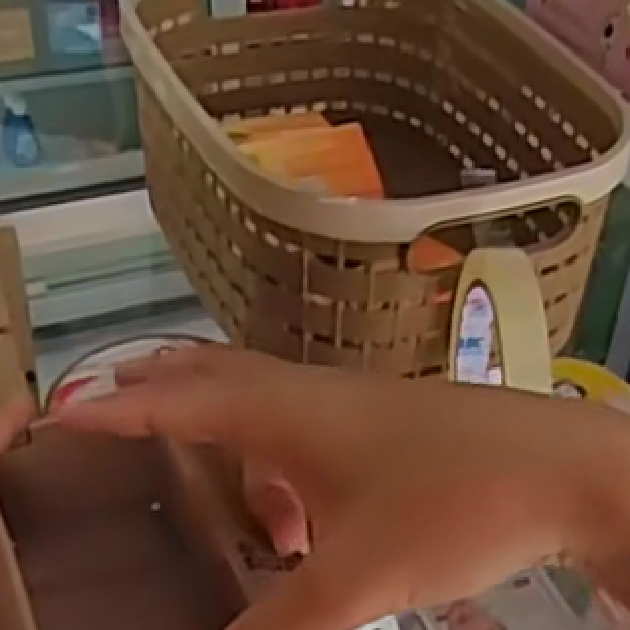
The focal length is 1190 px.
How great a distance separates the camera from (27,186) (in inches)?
21.39

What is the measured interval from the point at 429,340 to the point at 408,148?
0.193 meters

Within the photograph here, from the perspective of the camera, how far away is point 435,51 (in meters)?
0.560

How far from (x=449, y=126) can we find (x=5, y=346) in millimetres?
244

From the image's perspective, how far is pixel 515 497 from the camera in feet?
0.849

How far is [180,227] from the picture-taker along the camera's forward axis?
0.527 m

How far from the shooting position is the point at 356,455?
27.4cm

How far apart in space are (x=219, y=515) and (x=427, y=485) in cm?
8.7

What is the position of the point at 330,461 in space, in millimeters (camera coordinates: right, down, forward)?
(4, 34, 279)

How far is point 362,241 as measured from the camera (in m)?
0.391

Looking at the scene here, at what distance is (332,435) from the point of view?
0.279 meters

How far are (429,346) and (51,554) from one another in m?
0.149

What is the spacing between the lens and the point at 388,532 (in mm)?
268

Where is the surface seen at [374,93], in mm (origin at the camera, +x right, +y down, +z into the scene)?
(30, -109, 596)

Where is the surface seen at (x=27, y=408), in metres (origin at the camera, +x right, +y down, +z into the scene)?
(-0.083, 0.028, 0.358)

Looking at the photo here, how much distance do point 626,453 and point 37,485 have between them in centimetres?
21.6

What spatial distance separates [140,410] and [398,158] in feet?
1.026

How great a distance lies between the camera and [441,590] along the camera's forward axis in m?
0.268
